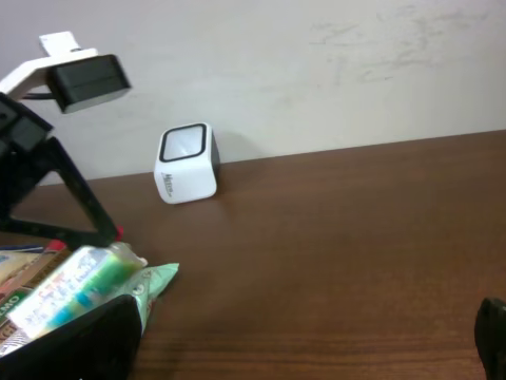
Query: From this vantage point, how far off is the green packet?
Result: Looks like 32.3 centimeters.
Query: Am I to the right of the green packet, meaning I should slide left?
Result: Yes
